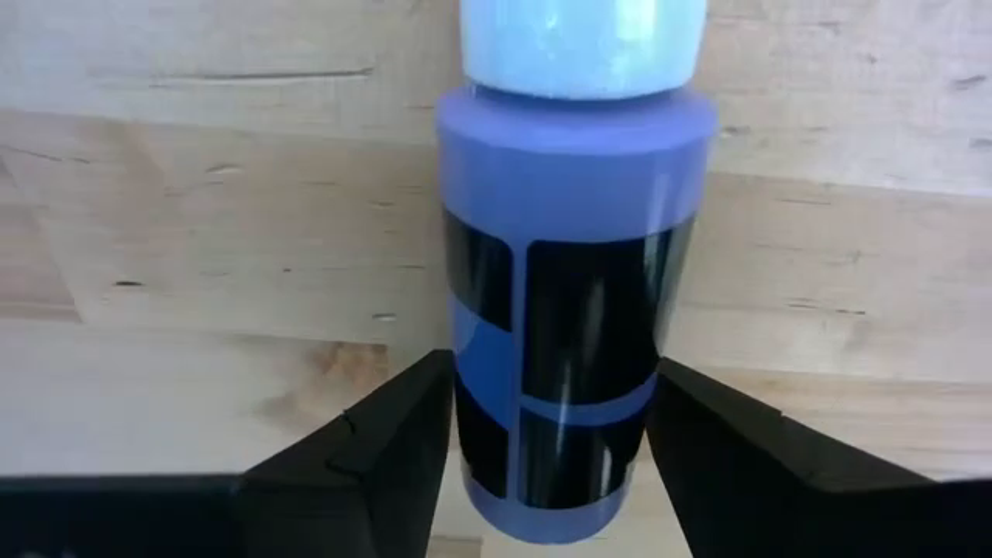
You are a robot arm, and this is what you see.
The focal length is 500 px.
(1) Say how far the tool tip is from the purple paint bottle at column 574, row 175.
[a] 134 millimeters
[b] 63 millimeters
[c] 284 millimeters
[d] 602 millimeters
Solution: b
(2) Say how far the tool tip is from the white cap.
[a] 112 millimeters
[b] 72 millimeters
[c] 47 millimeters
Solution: b
